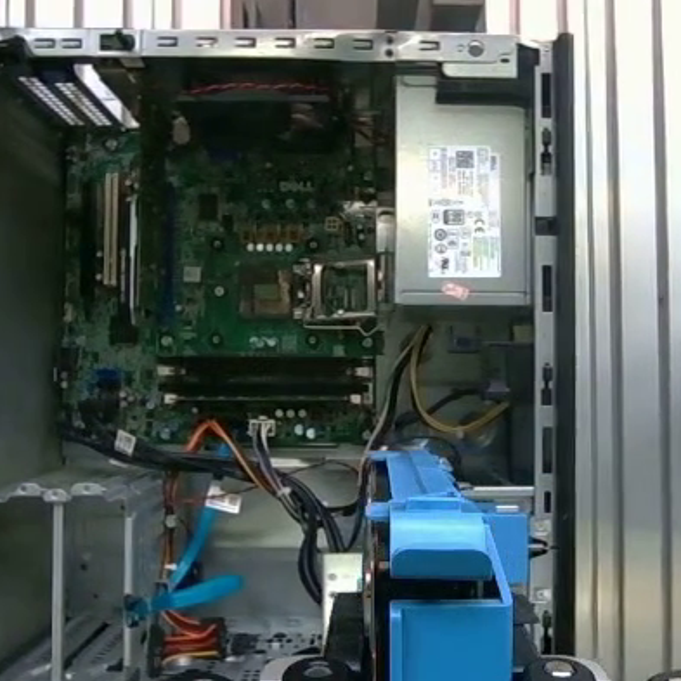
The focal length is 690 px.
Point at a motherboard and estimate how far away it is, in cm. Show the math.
Location: (224, 262)
Edge pixels: (66, 272), (379, 288)
Apparent span = sqrt((379 - 66)**2 + (288 - 272)**2) = 313 px
True span ~ 24.5 cm
Depth = focal length * true span / apparent span = 690 * 24.5 / 313 = 54.0 cm
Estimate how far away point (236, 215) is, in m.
0.538
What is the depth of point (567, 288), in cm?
38.8
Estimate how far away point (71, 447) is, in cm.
54.0
